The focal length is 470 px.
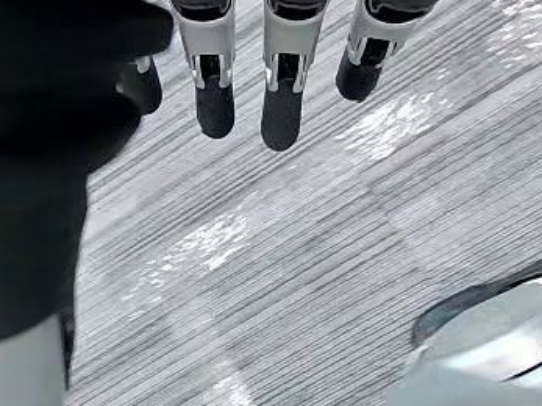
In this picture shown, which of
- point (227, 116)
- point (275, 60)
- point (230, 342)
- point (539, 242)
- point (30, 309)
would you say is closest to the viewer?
point (30, 309)

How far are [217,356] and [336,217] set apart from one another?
0.215 m

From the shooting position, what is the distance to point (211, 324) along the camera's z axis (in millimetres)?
571

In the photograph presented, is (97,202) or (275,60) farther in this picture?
(97,202)

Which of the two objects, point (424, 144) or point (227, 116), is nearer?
point (227, 116)

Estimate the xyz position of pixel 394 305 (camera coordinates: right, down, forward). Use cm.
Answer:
(13.2, 10.9, 52.6)

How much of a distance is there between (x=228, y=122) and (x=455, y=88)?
0.422m

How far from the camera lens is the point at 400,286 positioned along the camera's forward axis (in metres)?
0.525

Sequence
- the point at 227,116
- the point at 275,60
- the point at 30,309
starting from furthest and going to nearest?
1. the point at 227,116
2. the point at 275,60
3. the point at 30,309

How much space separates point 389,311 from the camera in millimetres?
526

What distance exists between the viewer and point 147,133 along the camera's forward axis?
604 millimetres

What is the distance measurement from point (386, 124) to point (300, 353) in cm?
27.8

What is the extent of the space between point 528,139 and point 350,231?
21.1cm

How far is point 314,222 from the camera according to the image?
1.802 feet

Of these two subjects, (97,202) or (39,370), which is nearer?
(39,370)

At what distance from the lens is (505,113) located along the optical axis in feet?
1.677

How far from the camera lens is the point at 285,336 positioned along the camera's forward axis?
0.552 m

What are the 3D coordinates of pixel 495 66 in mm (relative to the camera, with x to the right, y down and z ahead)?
(247, -151, 515)

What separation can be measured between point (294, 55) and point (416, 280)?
42.7 cm

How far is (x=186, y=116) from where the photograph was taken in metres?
0.592

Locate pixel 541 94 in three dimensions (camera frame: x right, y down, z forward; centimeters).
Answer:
(28.7, -11.7, 50.4)

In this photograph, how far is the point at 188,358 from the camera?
57.6 centimetres

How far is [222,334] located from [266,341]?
2.09 inches
